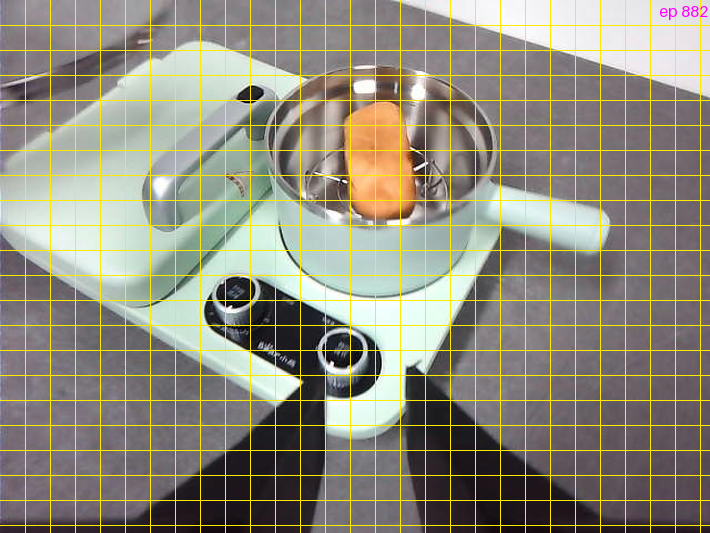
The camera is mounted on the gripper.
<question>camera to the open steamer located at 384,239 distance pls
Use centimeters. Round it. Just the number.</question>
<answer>31</answer>
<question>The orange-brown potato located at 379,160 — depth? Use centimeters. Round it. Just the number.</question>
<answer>34</answer>
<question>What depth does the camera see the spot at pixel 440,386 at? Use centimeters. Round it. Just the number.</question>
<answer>38</answer>
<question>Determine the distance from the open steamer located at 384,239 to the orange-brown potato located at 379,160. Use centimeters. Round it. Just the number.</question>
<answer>6</answer>
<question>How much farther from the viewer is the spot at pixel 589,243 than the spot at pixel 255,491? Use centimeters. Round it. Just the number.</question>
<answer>25</answer>
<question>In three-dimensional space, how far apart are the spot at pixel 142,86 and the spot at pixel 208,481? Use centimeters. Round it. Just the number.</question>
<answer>46</answer>
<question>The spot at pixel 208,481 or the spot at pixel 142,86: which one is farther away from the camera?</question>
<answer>spot at pixel 142,86</answer>
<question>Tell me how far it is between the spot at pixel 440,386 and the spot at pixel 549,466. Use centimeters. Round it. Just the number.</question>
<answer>9</answer>
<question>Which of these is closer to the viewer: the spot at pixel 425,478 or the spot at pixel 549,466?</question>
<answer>spot at pixel 425,478</answer>
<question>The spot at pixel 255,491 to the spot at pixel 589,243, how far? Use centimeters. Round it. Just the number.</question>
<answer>31</answer>
